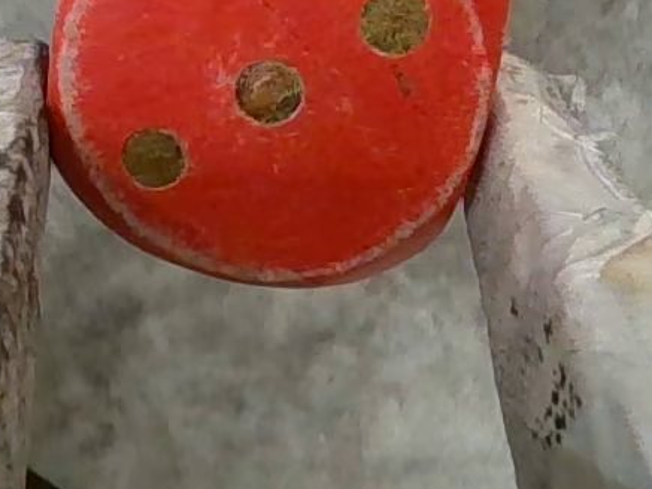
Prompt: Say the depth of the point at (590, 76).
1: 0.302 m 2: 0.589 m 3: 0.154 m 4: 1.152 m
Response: 2

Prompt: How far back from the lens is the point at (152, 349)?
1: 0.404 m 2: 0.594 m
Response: 2

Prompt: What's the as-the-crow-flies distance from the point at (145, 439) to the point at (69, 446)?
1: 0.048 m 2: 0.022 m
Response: 1

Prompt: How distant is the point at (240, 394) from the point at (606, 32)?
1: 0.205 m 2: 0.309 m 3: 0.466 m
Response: 2

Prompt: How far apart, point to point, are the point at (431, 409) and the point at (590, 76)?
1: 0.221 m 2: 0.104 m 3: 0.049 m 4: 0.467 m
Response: 1

